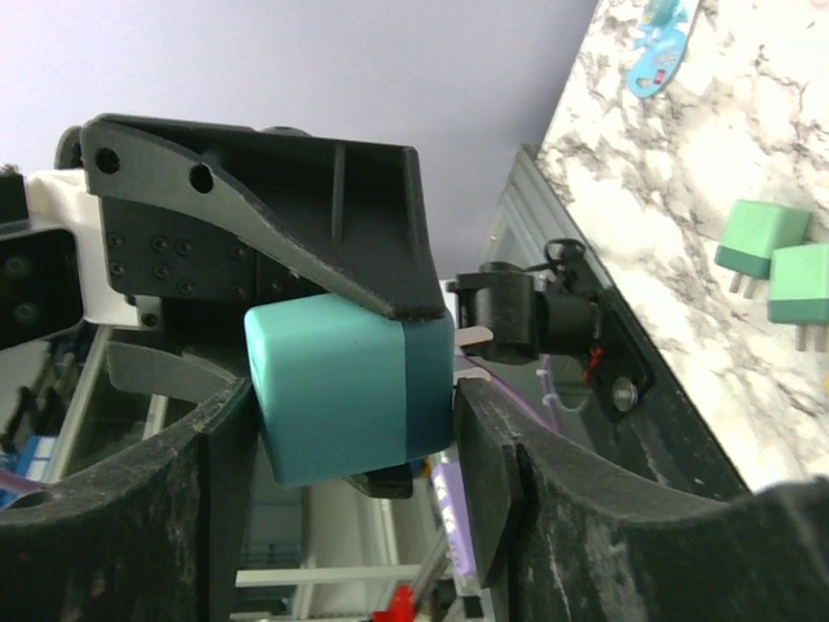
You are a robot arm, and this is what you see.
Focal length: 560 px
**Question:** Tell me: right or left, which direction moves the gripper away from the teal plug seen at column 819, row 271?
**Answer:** left

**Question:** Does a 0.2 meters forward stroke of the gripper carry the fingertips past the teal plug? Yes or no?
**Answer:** Yes

